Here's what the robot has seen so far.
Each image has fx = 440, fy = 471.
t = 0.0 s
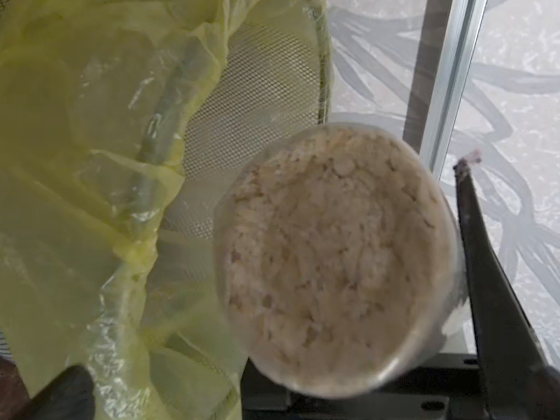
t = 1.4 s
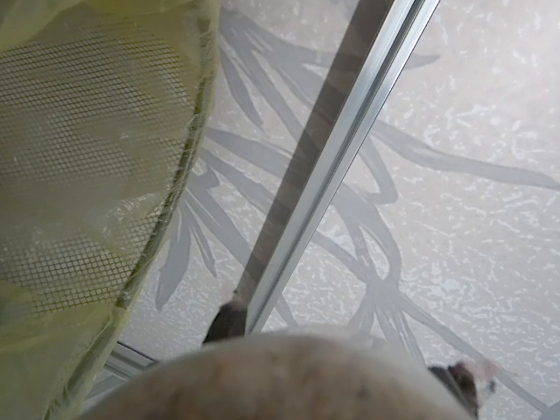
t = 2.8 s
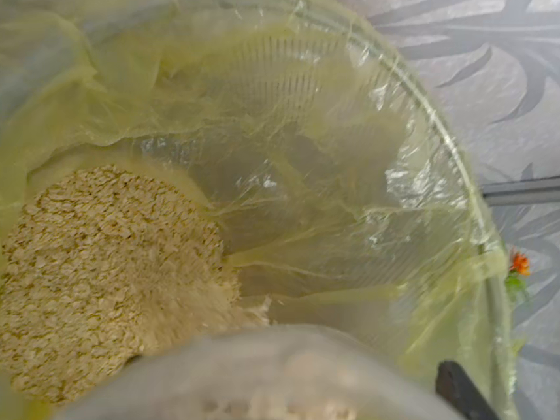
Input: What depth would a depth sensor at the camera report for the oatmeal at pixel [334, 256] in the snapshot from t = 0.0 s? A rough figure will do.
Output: Approximately 109 mm
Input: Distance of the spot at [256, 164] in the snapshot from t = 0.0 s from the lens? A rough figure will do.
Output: Approximately 119 mm
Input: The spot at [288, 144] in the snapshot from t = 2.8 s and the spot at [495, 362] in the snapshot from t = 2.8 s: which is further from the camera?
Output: The spot at [288, 144] in the snapshot from t = 2.8 s
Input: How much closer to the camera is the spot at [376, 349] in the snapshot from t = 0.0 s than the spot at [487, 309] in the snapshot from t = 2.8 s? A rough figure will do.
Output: 130 mm
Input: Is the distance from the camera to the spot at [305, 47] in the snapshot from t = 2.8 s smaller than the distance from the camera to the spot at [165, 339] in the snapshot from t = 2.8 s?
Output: Yes
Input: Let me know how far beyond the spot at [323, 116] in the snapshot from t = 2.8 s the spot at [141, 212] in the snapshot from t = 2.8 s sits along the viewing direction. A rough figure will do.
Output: Approximately 135 mm
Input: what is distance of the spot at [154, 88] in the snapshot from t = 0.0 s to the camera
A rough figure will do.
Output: Approximately 143 mm
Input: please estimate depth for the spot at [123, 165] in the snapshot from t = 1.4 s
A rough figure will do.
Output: Approximately 296 mm
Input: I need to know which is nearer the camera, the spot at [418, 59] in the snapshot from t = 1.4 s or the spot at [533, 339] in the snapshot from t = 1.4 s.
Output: The spot at [418, 59] in the snapshot from t = 1.4 s
